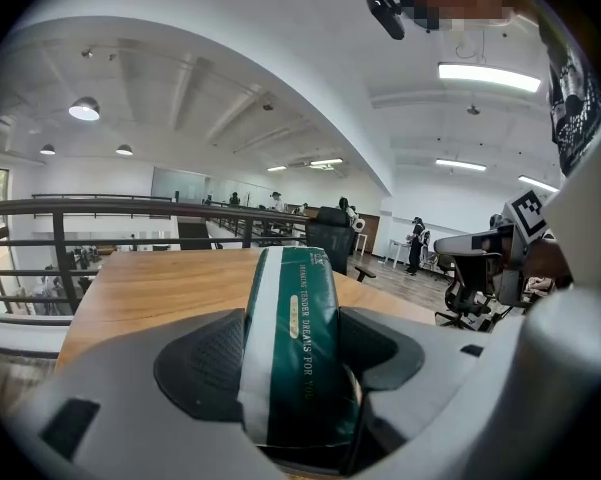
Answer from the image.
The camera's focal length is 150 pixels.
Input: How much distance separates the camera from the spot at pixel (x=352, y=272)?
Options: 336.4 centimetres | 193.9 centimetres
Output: 336.4 centimetres
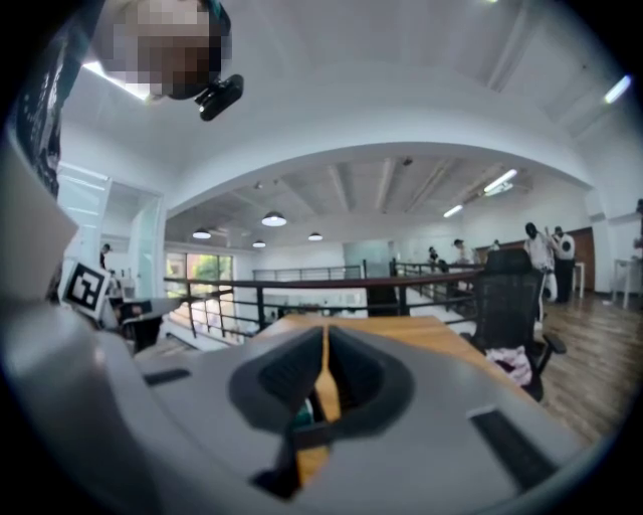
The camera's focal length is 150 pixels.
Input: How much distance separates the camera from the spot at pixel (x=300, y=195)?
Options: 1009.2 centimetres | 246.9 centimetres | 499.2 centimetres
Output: 499.2 centimetres
